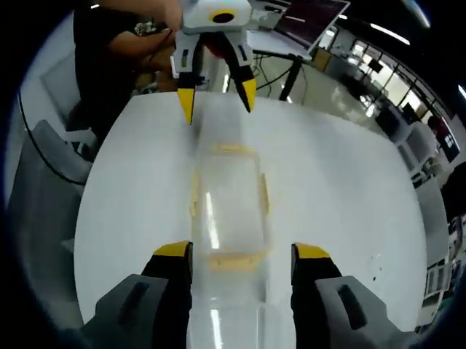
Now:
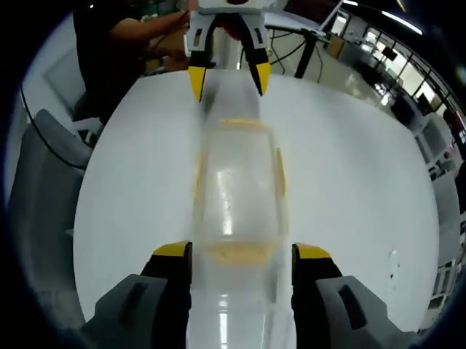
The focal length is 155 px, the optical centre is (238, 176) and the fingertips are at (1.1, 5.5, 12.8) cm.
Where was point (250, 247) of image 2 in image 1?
[240, 256]
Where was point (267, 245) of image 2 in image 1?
[255, 255]
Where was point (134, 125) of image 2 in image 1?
[131, 145]
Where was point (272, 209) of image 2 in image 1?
[258, 224]
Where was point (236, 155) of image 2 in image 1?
[225, 179]
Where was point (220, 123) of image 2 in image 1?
[212, 149]
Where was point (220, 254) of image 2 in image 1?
[215, 262]
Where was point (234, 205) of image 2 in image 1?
[225, 221]
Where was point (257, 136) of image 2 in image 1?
[245, 162]
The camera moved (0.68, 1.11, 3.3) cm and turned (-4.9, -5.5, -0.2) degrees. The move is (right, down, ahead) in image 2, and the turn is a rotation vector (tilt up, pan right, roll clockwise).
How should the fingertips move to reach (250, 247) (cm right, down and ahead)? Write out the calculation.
Same point in image 1: (240, 256)
Lens distortion: small
With the camera's turn undone = (240, 256) rotated by (4.9, 5.5, 0.2) degrees = (254, 240)
Shift in y = 240 - 247 = -7 px, too small to triangulate
Estimated depth: about 16.0 cm
Right of the camera: about 1.3 cm
Down from the camera: about 7.9 cm
From the fingertips = (right, down, depth) - fingertips = (1.3, 7.9, 16.0) - (1.1, 5.5, 12.8) = (0.2, 2.4, 3.2) cm
Would the fingertips close on that exact spot? no
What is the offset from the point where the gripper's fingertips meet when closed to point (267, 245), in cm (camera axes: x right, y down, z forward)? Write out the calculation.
Same point in image 1: (255, 255)
Lens distortion: small
With the camera's turn undone = (255, 255) rotated by (4.9, 5.5, 0.2) degrees = (269, 240)
Shift in y = 240 - 245 = -5 px, too small to triangulate
Estimated depth: about 16.3 cm
Right of the camera: about 3.3 cm
Down from the camera: about 7.9 cm
From the fingertips = (right, down, depth) - fingertips = (3.3, 7.9, 16.3) - (1.1, 5.5, 12.8) = (2.2, 2.4, 3.5) cm
Would the fingertips close on that exact spot? no
